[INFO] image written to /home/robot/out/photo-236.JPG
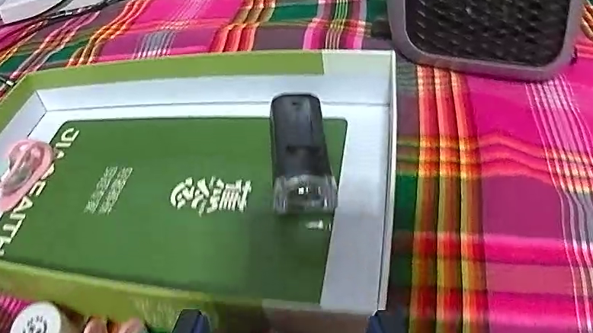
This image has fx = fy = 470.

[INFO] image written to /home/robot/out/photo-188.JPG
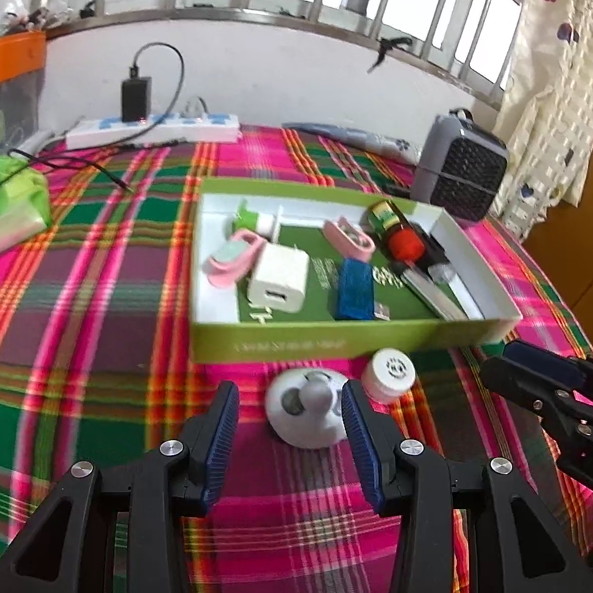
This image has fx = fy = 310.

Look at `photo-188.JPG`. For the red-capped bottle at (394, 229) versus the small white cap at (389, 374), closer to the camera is the small white cap.
